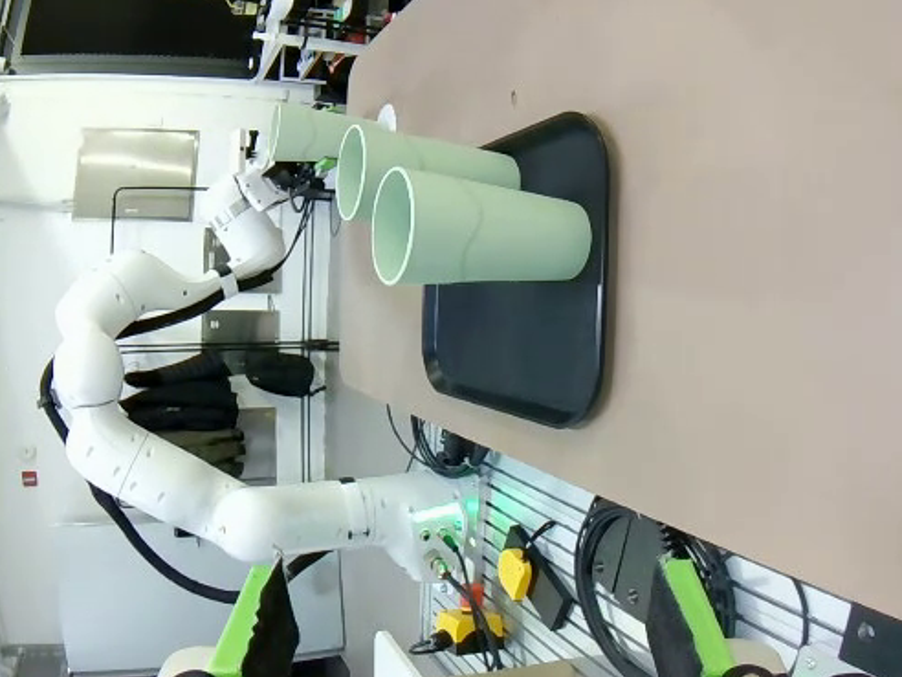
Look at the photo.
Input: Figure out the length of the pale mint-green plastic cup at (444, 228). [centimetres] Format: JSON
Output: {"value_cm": 17.1}
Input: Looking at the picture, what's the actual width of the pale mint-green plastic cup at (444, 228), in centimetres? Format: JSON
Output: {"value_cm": 7.3}
